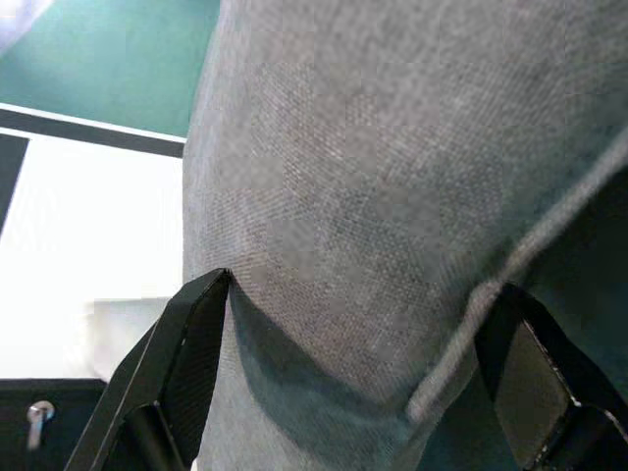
Q1. Can you measure the surface at x=275, y=406 to the spot seen at x=372, y=196 (cm)?
A1. about 7.0 cm

Q2. Estimate the camera's range to the surface at x=191, y=383. (in cm)
A2. about 7.9 cm

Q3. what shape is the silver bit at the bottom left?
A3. a round head with a thin stem

Q4. For this image, is the spot seen at x=372, y=196 less than 10 cm away from the camera? Return a boolean.
A4. true

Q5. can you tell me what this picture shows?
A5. a close-up of grey woven fabric between two black gripper fingers, with a green surface and a white area behind it.

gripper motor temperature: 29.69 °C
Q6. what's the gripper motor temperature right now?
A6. 29.69 °C

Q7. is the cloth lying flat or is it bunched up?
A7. bunched up

